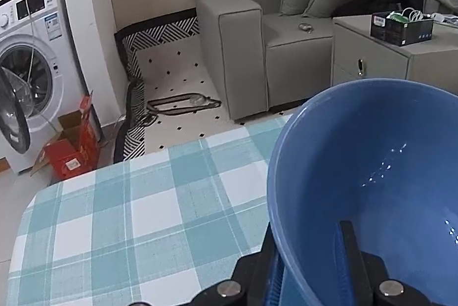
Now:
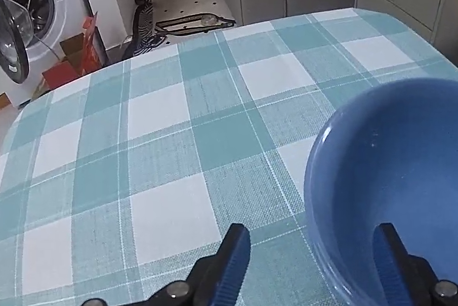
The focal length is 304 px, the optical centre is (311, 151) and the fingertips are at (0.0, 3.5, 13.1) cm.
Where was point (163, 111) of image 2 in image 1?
[160, 214]
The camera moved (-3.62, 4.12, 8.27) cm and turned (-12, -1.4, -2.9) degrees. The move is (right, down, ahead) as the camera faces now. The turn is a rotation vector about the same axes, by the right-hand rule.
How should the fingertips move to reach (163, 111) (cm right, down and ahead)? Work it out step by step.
Same point in image 1: (160, 214)
Lens distortion: too large to triangulate
Depth ≈ 31.8 cm
Right of the camera ≈ -17.0 cm
Down from the camera ≈ -4.7 cm
Offset = (right, down, depth) - fingertips = (-17.0, -4.7, 31.8) - (0.0, 3.5, 13.1) = (-17.0, -8.2, 18.7) cm
Is that point where the fingertips would close? no
